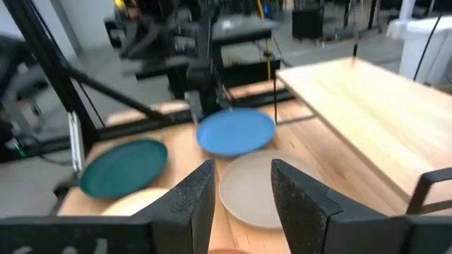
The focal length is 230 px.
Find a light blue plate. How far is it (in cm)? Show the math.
Position in the image: (236, 131)
Endpoints: (197, 140), (274, 124)
Apparent span = √((274 - 197)² + (140 - 124)²) = 79 px
True span ≈ 19.0 cm
Depth = focal length × true span / apparent span = 230 × 19.0 / 79 = 55.3 cm
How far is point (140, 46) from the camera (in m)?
0.367
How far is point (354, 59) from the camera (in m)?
0.529
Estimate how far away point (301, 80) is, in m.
0.474
